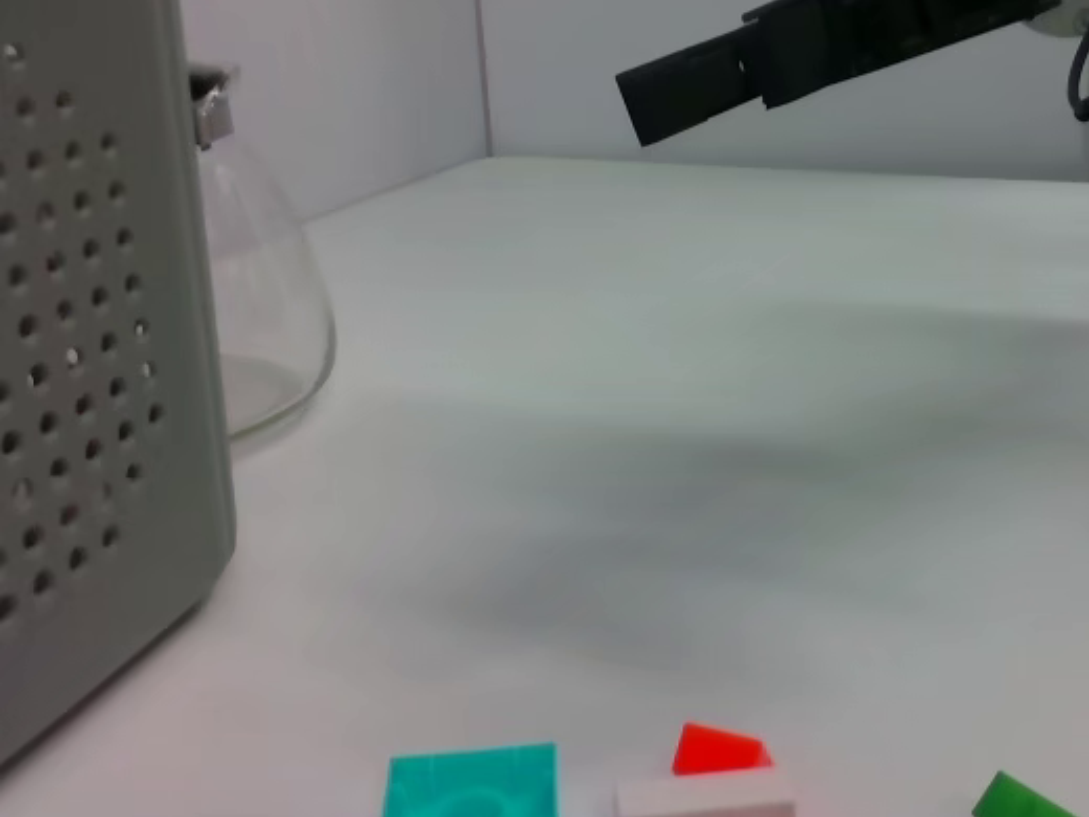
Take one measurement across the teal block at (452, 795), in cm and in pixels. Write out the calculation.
True size: about 3.2 cm
Edge pixels: (386, 795), (558, 795)
Apparent size = 558 - 386 = 172 px
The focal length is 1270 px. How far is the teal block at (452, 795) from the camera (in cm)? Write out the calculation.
Depth = focal length * true size / apparent size = 1270 * 3.2 / 172 = 23.6 cm
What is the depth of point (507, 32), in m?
0.856
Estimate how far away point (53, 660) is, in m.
0.265
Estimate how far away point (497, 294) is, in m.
0.577
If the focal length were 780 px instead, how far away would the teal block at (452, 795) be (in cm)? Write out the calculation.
Depth = focal length * true size / apparent size = 780 * 3.2 / 172 = 14.5 cm
